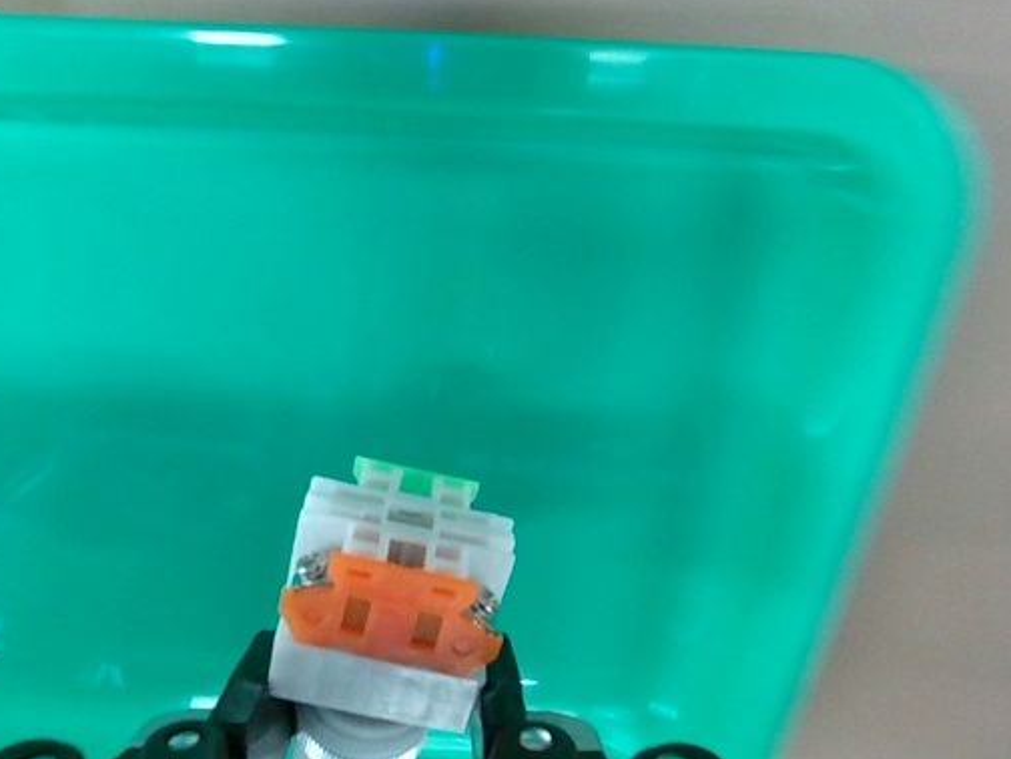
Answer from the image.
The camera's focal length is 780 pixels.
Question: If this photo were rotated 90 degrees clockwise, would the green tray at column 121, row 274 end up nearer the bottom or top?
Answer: top

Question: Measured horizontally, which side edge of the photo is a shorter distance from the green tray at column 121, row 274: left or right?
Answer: left

